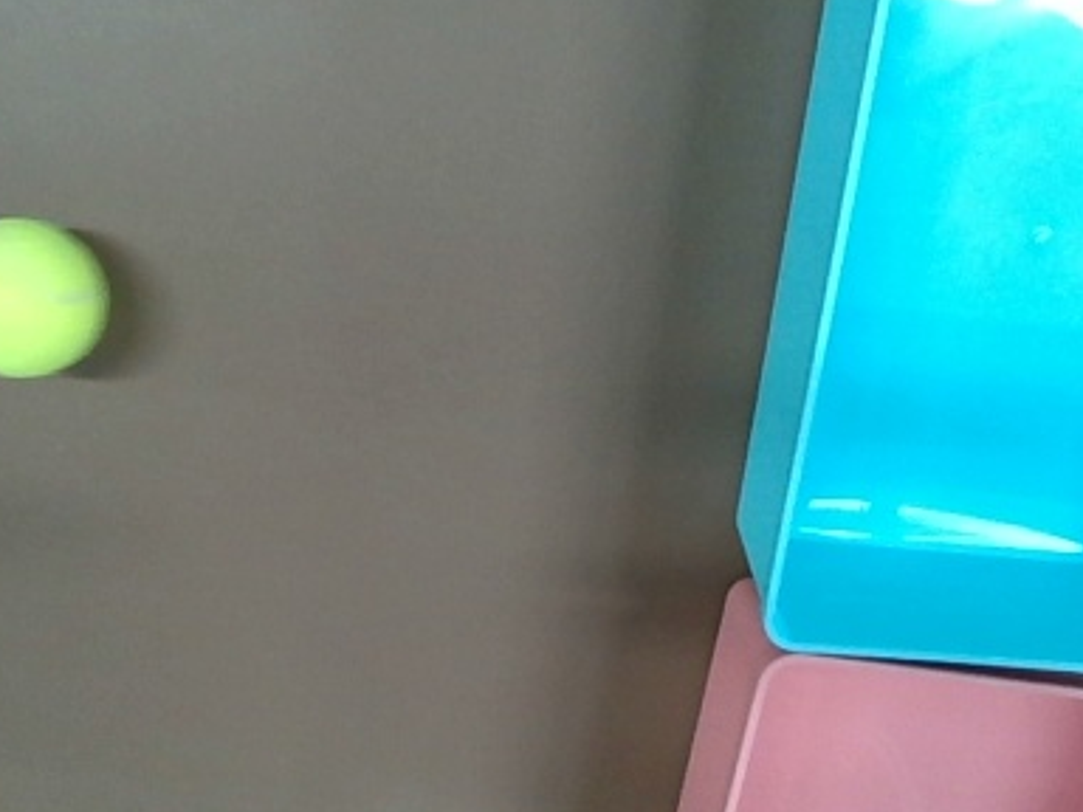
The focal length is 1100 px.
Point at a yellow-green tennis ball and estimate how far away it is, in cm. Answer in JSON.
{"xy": [18, 297], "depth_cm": 44.6}
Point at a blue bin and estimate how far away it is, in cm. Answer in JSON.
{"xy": [1059, 407], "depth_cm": 50.1}
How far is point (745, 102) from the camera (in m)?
0.460
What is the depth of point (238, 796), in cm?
57.6
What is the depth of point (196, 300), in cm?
49.3
